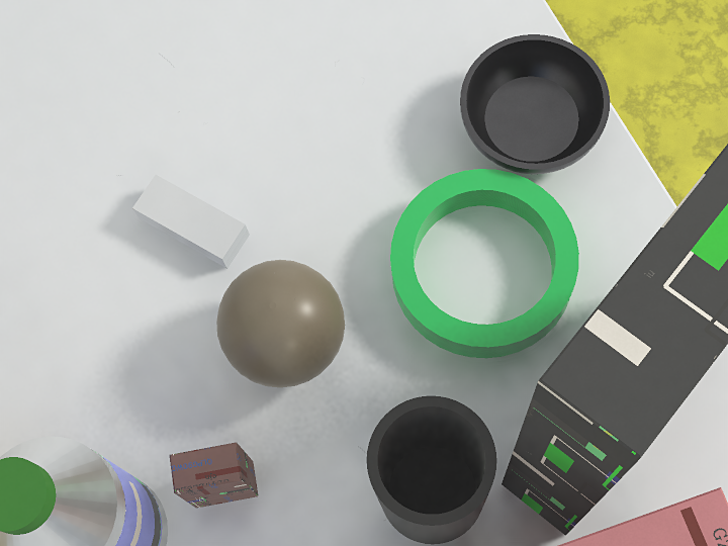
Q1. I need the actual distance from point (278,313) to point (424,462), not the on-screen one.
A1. 115 millimeters

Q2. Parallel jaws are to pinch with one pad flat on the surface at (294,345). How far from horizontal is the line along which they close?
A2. 51°

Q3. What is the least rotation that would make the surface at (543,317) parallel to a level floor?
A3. 0°

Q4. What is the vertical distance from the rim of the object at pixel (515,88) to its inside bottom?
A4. 23 millimeters

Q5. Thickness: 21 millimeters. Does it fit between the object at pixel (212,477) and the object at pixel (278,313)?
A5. yes

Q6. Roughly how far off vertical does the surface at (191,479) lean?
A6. 90°

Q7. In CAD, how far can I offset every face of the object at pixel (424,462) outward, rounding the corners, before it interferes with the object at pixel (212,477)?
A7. 63 millimeters

